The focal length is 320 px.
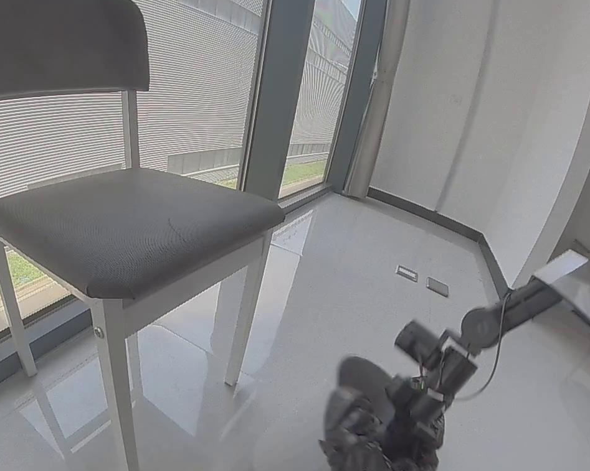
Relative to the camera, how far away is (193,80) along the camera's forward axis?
1.03m

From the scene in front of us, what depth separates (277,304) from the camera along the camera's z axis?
1.08 m

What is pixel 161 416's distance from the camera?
0.55 m

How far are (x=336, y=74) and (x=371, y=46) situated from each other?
394mm

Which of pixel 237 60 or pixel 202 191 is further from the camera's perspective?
pixel 237 60

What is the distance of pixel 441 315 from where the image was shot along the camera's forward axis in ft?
4.42

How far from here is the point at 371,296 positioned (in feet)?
4.33

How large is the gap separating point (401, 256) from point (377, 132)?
3.663 feet

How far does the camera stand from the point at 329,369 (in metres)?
0.85

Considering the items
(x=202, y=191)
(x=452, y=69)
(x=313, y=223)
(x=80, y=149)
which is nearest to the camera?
(x=202, y=191)

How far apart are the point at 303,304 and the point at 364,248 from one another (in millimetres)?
776

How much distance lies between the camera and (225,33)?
3.630 ft

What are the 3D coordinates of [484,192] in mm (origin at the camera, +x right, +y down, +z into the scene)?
(1513, -396, 2563)

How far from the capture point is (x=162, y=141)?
3.212 feet

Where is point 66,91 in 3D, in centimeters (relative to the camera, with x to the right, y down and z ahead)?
(-36.8, -27.7, 46.3)

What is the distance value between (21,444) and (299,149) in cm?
204.3

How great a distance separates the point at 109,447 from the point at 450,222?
9.359 feet

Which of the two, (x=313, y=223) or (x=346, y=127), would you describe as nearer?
(x=313, y=223)

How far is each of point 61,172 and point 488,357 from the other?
1.45m

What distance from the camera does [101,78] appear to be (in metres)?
0.53

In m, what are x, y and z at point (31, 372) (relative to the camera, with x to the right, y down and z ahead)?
(-0.570, 0.277, 0.501)

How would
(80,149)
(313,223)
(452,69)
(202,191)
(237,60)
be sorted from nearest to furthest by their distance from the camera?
(202,191) < (80,149) < (237,60) < (313,223) < (452,69)

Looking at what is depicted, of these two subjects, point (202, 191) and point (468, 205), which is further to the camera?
point (468, 205)
